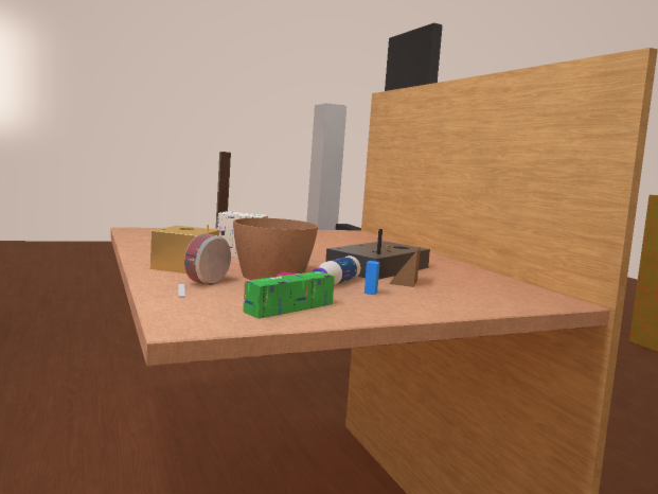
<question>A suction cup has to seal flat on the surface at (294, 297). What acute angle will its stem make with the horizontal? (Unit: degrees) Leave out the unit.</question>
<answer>0</answer>
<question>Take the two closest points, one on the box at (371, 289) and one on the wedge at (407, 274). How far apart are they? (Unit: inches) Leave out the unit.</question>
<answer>3</answer>
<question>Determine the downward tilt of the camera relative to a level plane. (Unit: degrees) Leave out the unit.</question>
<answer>9</answer>
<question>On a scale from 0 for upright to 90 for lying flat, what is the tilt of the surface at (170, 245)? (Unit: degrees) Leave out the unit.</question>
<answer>0</answer>
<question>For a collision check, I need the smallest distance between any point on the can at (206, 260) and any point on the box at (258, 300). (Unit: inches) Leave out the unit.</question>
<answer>6</answer>
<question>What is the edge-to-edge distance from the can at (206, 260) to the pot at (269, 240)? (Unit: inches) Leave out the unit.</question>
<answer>1</answer>
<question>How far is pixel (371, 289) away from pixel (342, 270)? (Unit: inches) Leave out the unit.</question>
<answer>3</answer>
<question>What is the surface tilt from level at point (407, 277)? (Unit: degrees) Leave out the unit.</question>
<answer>90</answer>
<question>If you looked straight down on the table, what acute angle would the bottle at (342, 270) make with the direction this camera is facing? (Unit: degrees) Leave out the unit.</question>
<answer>29</answer>
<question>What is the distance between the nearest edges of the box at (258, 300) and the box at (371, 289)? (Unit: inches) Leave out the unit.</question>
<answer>4</answer>
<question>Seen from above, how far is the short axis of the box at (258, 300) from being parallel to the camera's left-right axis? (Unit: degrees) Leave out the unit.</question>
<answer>45</answer>
